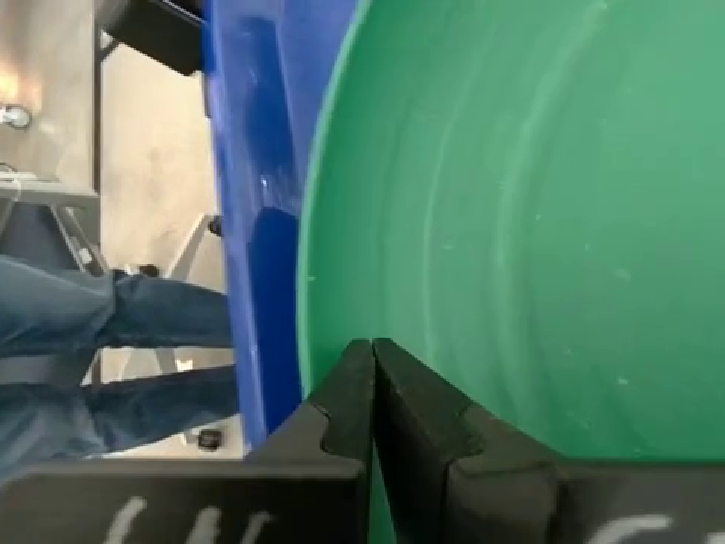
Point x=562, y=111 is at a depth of 5.3 in.
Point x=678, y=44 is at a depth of 4.9 in.
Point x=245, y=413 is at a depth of 5.6 in.
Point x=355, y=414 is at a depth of 2.7 in.
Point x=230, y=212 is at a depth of 6.3 in.
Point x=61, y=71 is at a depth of 91.3 in.
